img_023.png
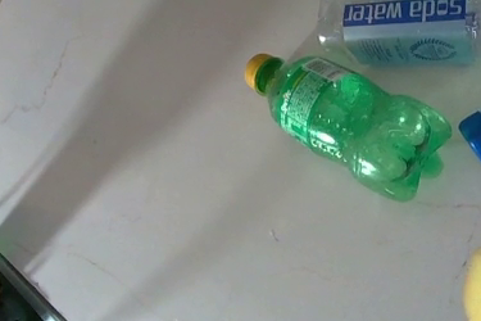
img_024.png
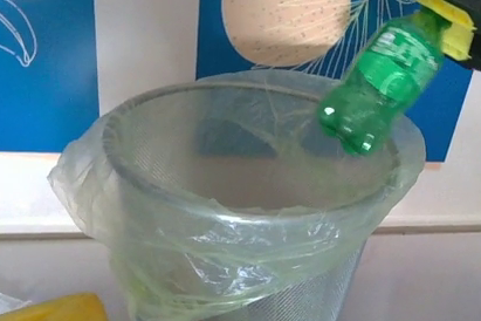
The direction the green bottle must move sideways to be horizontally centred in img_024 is left.
